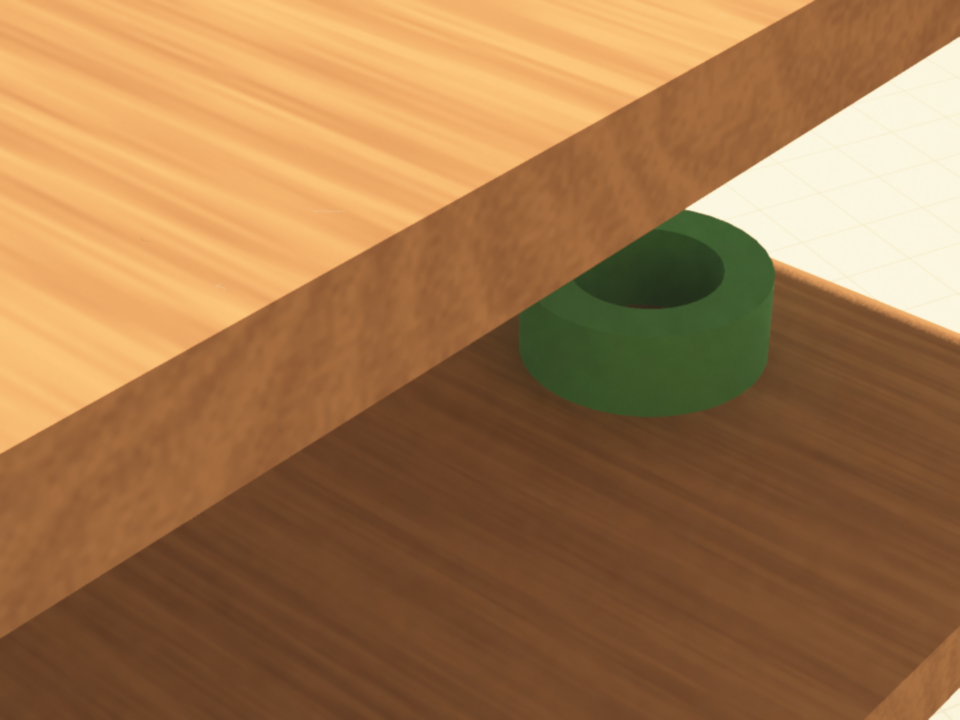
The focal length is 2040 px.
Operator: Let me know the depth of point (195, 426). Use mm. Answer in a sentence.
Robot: Point (195, 426) sits 180 millimetres from the camera.
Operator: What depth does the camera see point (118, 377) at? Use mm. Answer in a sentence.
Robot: Point (118, 377) appears at a camera distance of 172 millimetres.
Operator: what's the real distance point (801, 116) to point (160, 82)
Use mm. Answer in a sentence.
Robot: Point (801, 116) and point (160, 82) sit about 77 millimetres from each other.
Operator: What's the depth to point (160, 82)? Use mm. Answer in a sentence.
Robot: The distance from the camera to point (160, 82) is 218 millimetres.
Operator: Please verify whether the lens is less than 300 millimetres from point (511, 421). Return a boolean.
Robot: false
